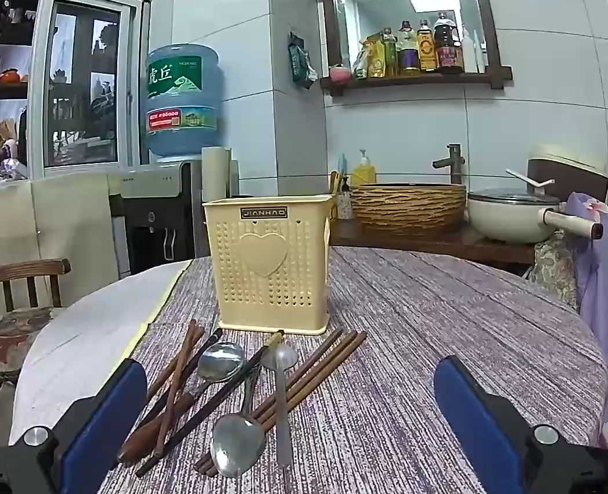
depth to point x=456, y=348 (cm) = 35.1
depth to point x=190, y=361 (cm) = 33.5
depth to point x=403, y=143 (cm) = 134.3
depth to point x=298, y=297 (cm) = 40.4
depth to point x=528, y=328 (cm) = 37.6
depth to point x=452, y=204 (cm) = 98.2
